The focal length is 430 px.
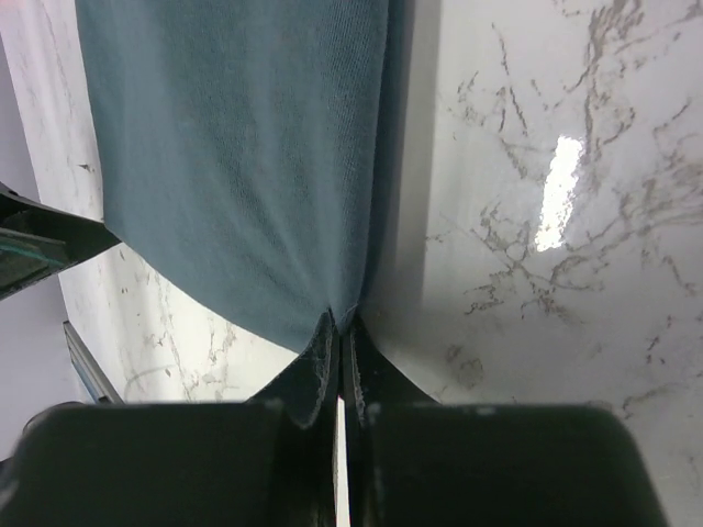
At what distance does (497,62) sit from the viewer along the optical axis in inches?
3.78

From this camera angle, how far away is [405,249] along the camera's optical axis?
12.9 centimetres

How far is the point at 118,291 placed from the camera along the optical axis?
0.395 meters

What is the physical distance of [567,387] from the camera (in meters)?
0.102

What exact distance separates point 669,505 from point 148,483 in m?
0.109

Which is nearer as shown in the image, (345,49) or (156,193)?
(345,49)

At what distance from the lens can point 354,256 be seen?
0.437 feet

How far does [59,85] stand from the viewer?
37.3cm

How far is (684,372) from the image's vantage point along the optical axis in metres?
0.084

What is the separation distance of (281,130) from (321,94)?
2.4cm

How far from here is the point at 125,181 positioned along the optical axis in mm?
247

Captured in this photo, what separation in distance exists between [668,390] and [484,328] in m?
0.041

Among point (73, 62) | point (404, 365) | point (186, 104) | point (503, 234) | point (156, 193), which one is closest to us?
point (503, 234)

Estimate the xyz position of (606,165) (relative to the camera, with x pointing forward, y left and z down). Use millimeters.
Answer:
(85, -52, -20)

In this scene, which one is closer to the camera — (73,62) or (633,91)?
(633,91)

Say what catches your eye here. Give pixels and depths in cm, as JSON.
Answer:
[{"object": "cloth", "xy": [241, 143], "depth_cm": 16.2}]

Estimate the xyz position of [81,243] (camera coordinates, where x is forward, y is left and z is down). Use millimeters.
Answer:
(306, 193, -15)

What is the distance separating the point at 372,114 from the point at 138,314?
0.317 m
